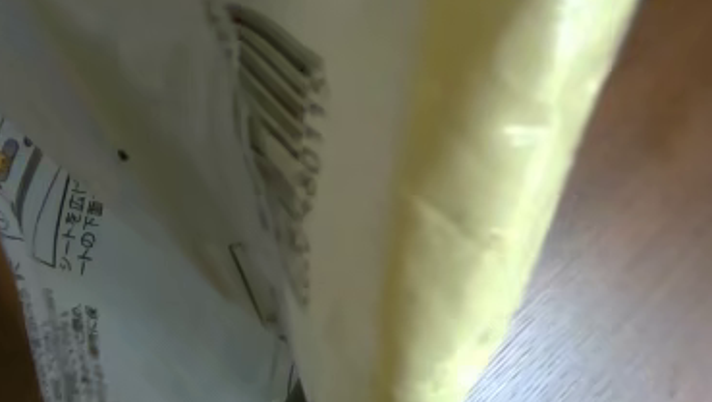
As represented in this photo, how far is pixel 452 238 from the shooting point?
0.09 meters

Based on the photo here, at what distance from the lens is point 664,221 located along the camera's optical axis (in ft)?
1.07

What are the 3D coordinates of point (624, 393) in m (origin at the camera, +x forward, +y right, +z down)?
(0.314, 0.133, 0.095)

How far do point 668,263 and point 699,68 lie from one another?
0.352 feet

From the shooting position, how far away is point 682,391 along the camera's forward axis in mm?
336

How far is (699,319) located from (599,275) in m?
0.09

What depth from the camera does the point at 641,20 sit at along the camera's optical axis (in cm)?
31.0

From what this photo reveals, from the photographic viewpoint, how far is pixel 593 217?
299 mm

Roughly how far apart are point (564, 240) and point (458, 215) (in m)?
0.22

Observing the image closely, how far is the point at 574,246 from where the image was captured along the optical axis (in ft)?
0.96

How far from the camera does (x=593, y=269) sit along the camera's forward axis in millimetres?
300

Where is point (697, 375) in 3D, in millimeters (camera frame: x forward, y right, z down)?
(342, 186, 95)

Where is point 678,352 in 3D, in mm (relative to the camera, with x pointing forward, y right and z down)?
(333, 171, 80)

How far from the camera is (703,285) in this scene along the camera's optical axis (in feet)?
1.12

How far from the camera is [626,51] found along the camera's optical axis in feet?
1.00
